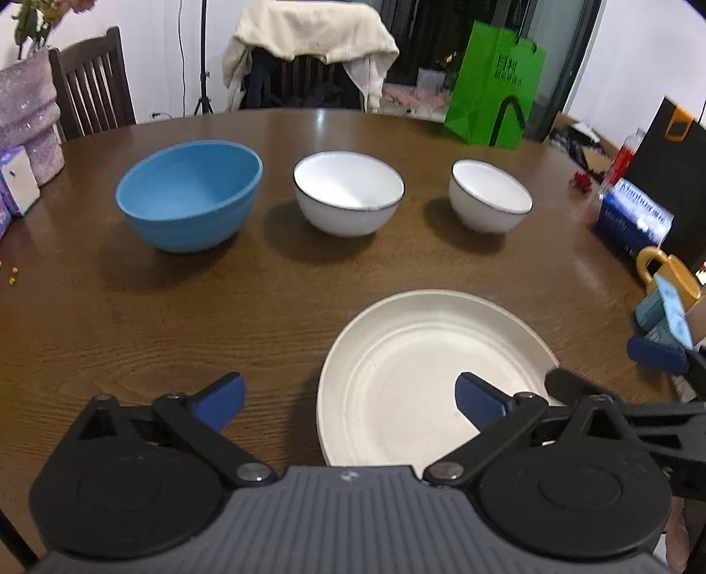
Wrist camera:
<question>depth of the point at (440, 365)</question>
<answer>25.1 centimeters.</answer>
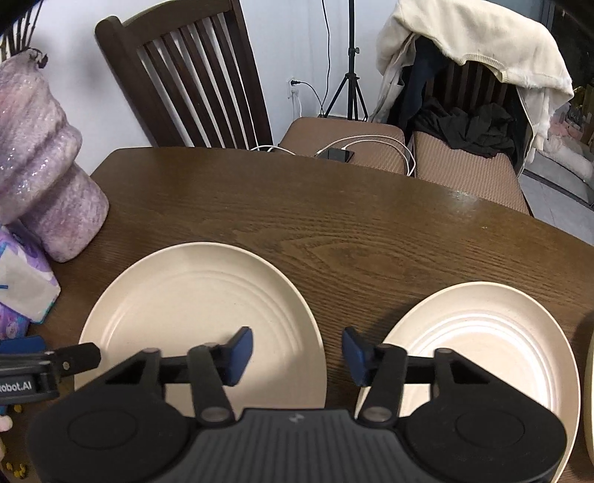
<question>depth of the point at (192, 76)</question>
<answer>47.5 centimeters.</answer>
